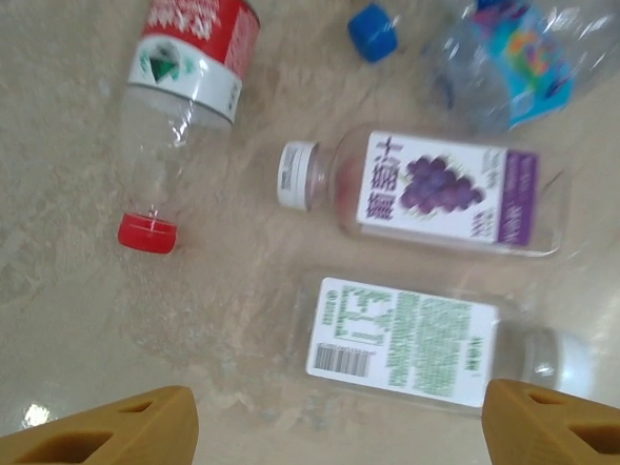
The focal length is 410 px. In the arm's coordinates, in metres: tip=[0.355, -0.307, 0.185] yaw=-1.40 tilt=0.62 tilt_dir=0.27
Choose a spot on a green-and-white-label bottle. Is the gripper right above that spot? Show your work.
Green-and-white-label bottle: pixel (406, 345)
Spot straight below the gripper: (352, 353)
Error right in the image ≈ 0.028 m
Error up in the image ≈ 0.004 m
Image right, in the arm's axes = (cos(yaw), sin(yaw)) = (cos(-1.40), sin(-1.40)) = (0.170, -0.985)
Image up, in the arm's axes = (-sin(yaw), cos(yaw)) = (0.985, 0.170)
Move = error right × image right + error up × image up = 0.028 × (0.170, -0.985) + 0.004 × (0.985, 0.170) = (0.009, -0.027) m
Target = tip + move = (0.355, -0.307) + (0.009, -0.027) = (0.364, -0.334) m
Distance to move = √(0.009² + (-0.027)²) = 0.028 m
Lined up (within 0.02 m)? 0.028 ≥ 0.02, so no
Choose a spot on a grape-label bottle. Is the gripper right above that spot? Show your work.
Grape-label bottle: pixel (442, 195)
Spot straight below the gripper: (352, 353)
Error right in the image ≈ 0.049 m
Error up in the image ≈ 0.084 m
Image right, in the arm's axes = (cos(yaw), sin(yaw)) = (cos(-1.40), sin(-1.40)) = (0.170, -0.985)
Image up, in the arm's axes = (-sin(yaw), cos(yaw)) = (0.985, 0.170)
Move = error right × image right + error up × image up = 0.049 × (0.170, -0.985) + 0.084 × (0.985, 0.170) = (0.091, -0.034) m
Target = tip + move = (0.355, -0.307) + (0.091, -0.034) = (0.446, -0.341) m
Distance to move = √(0.091² + (-0.034)²) = 0.097 m
Lined up (within 0.02 m)? 0.097 ≥ 0.02, so no
